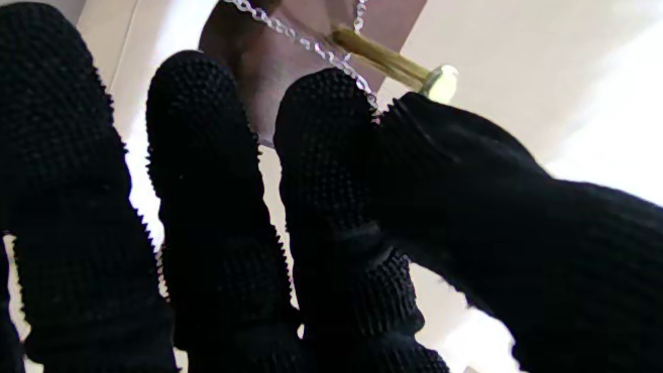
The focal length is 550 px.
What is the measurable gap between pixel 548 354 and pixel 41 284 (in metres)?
0.065

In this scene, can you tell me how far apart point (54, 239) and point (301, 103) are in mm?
48

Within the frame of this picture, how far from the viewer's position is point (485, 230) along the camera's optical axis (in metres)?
0.072

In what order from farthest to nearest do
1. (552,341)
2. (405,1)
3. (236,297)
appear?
(405,1)
(236,297)
(552,341)

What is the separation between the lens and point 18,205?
0.073 meters

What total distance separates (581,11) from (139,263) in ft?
0.940

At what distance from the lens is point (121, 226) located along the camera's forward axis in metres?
0.079

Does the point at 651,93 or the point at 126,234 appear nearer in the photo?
the point at 126,234

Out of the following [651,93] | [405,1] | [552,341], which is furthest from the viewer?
[651,93]

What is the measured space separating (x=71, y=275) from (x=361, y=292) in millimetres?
50

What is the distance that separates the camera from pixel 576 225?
66mm

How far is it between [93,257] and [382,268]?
0.167 feet

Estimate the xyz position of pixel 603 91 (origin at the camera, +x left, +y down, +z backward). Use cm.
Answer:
(-13.7, -5.0, -31.3)

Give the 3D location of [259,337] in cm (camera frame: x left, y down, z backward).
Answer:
(1.2, 2.5, -9.2)

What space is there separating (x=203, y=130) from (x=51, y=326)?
0.127ft

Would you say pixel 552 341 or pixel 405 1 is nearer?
pixel 552 341

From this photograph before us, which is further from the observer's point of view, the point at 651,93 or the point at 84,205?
the point at 651,93

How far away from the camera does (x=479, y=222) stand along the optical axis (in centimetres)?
7.2

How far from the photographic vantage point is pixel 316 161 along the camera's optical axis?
0.097m

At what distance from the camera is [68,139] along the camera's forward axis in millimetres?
73

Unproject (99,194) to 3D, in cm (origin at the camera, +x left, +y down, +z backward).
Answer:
(3.4, 0.1, -7.7)

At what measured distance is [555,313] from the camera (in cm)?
6.6

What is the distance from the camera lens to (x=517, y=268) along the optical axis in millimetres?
70
